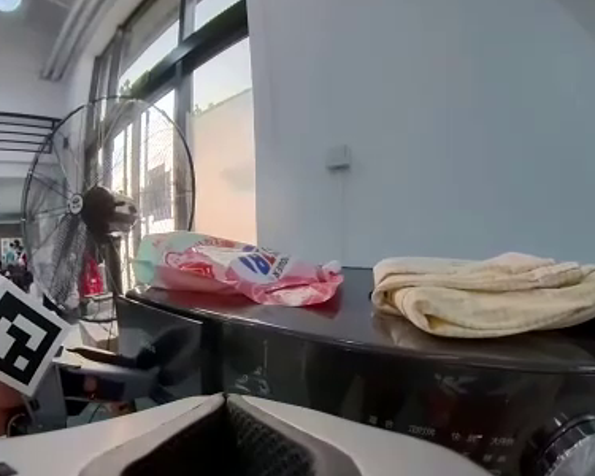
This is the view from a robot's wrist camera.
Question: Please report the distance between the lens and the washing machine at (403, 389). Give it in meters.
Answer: around 0.125m

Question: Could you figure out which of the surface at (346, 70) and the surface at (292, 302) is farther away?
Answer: the surface at (346, 70)

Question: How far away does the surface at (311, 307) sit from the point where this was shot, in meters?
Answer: around 0.227m

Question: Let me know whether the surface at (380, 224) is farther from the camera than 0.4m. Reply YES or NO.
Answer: YES

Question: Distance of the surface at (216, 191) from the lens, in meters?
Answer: around 1.685m

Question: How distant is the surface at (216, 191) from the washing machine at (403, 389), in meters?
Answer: around 1.742m

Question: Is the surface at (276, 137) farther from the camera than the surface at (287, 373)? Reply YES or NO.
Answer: YES

